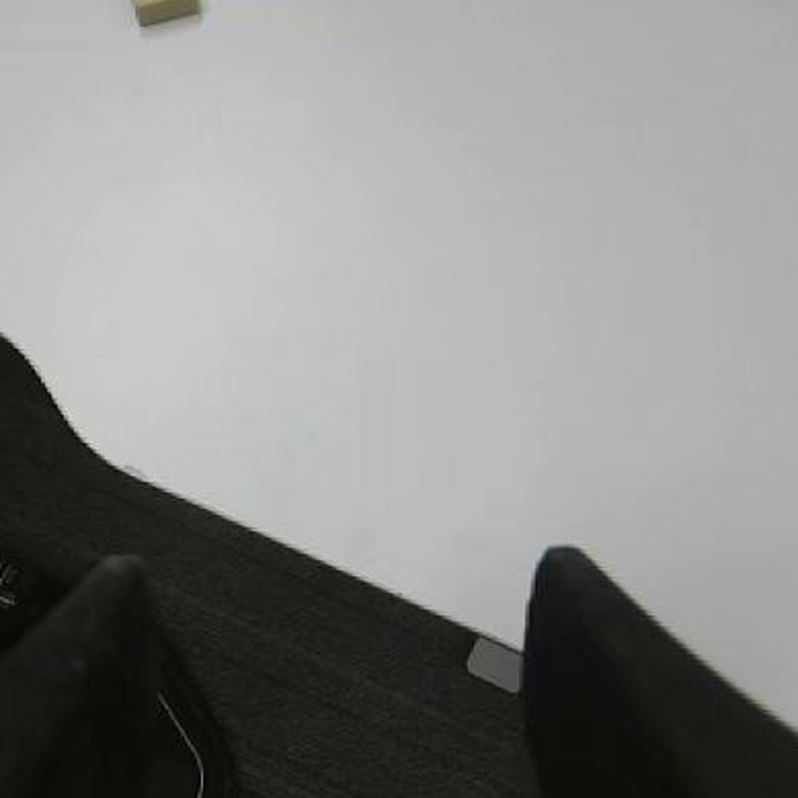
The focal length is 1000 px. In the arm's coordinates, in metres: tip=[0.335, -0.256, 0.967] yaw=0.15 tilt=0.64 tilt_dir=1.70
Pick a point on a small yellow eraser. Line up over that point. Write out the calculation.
Small yellow eraser: at (169, 5)
Going straight down, the gripper lands at: (318, 633)
Offset right in the image ≈ -0.052 m
Offset up in the image ≈ 0.201 m
Image right, in the arm's axes = (cos(yaw), sin(yaw)) = (cos(0.15), sin(0.15)) = (0.989, 0.149)
Image up, in the arm's axes = (-sin(yaw), cos(yaw)) = (-0.149, 0.989)
Move = offset right × image right + offset up × image up = -0.052 × (0.989, 0.149) + 0.201 × (-0.149, 0.989) = (-0.081, 0.191) m
New position = tip + move = (0.335, -0.256) + (-0.081, 0.191) = (0.254, -0.065) m
Distance to move = √((-0.081)² + 0.191²) = 0.207 m
Lined up already (within 0.02 m)? 0.207 ≥ 0.02, so no
